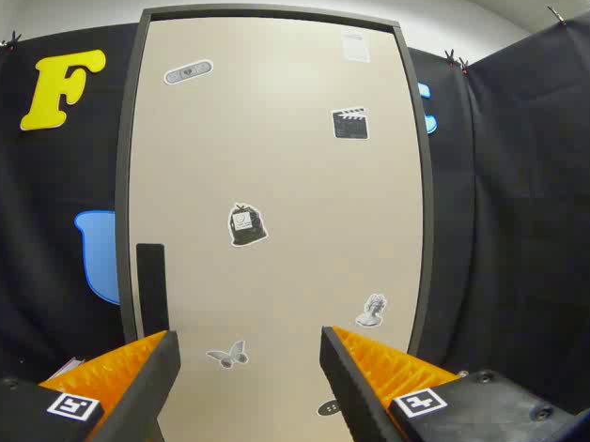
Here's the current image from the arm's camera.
distance camera to the dark vertical handle = 11.9 inches
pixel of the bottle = bottle not visible
the tall beige shoe cabinet at x=290, y=181 distance from lens = 13.1 inches
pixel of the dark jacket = not in this picture
